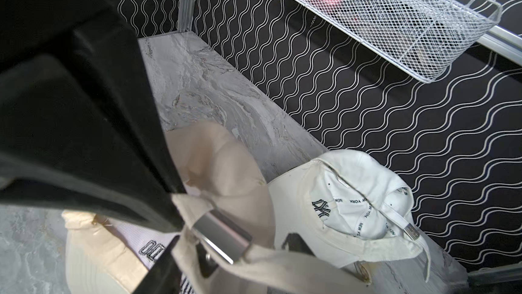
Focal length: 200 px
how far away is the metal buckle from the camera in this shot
7.7 centimeters.
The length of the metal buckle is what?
I make the metal buckle about 2.0 centimeters.
